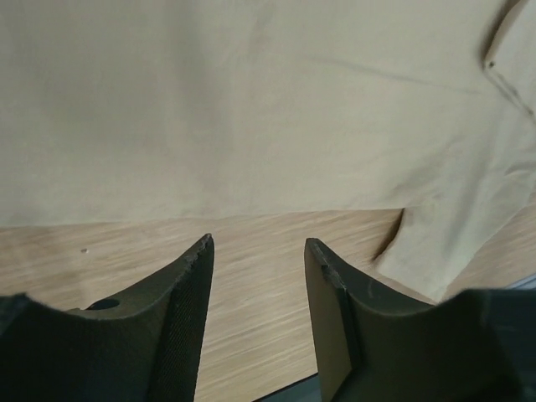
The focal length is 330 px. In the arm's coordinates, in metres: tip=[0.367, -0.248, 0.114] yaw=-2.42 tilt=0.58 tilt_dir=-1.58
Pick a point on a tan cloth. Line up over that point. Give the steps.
Tan cloth: pixel (147, 109)
Where the gripper would land: (205, 171)
Gap right in the image ≈ -0.033 m
Gap up in the image ≈ 0.045 m
Image right, in the arm's axes = (cos(yaw), sin(yaw)) = (cos(-2.42), sin(-2.42)) = (-0.751, -0.661)
Image up, in the arm's axes = (-sin(yaw), cos(yaw)) = (0.661, -0.751)
Move = gap right × image right + gap up × image up = -0.033 × (-0.751, -0.661) + 0.045 × (0.661, -0.751) = (0.055, -0.012) m
Goal = tip + move = (0.367, -0.248) + (0.055, -0.012) = (0.422, -0.260) m
Distance to move = √(0.055² + (-0.012)²) = 0.056 m
Lined up before moving (within 0.02 m)? 0.056 ≥ 0.02, so no
